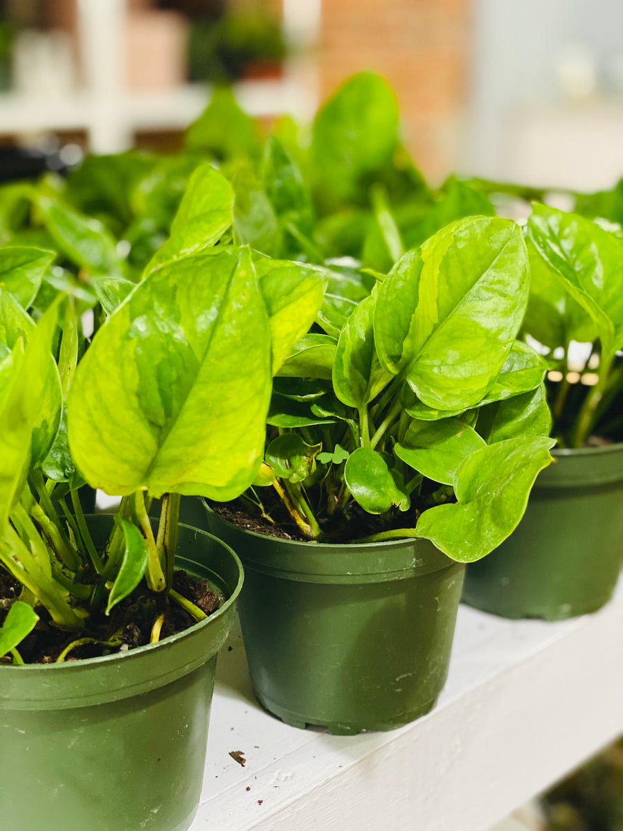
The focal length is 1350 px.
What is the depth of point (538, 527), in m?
0.772
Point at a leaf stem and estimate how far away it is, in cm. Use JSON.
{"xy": [86, 533], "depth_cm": 58.4}
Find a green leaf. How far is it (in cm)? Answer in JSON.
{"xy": [178, 383], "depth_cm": 51.6}
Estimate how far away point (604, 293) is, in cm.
67.0
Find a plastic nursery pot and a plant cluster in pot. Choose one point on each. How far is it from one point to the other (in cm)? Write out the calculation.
Plastic nursery pot: pixel (345, 628), depth: about 63.8 cm
Plant cluster in pot: pixel (390, 483), depth: about 60.6 cm
Offset in the image plane: about 7.3 cm
Depth offset = 63.8 - 60.6 = 3.2 cm
Straight-line distance = sqrt(offset in the image plane^2 + depth offset^2) = sqrt(7.3^2 + 3.2^2) = 8.0 cm
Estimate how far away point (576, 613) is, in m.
0.805
